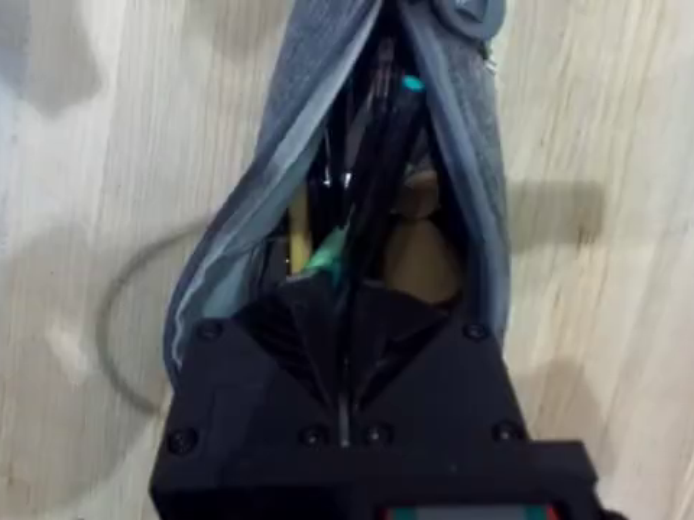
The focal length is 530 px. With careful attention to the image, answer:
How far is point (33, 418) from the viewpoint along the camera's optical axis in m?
0.281

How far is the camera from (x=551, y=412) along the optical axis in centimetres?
27.1

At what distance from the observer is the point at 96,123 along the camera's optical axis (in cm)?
25.9

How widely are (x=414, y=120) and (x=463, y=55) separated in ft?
0.095

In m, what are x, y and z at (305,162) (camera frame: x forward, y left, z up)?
(0.189, 0.015, 0.035)

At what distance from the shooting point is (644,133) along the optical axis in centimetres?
25.2

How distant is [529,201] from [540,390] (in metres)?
0.096

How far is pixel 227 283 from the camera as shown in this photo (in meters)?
0.192

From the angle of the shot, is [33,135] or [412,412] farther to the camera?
[33,135]

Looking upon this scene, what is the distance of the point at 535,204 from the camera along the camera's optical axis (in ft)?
0.845

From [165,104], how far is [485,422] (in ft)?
0.695

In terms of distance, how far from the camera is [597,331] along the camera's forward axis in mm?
265

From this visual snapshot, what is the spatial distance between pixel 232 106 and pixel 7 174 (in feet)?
0.393

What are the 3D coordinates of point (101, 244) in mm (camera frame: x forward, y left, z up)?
(267, 125, 8)

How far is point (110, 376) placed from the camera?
277 millimetres

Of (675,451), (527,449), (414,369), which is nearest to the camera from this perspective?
(527,449)

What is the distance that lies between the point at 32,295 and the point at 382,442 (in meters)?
0.229

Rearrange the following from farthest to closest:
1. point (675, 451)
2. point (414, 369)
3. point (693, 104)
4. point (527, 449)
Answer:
1. point (675, 451)
2. point (693, 104)
3. point (414, 369)
4. point (527, 449)

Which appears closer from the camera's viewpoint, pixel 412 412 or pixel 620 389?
pixel 412 412

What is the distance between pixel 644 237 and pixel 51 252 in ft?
0.969

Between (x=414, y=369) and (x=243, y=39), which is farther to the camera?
(x=243, y=39)

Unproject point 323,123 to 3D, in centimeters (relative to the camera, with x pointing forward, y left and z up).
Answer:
(19.1, 0.9, 5.0)

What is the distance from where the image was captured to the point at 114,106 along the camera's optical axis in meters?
0.258
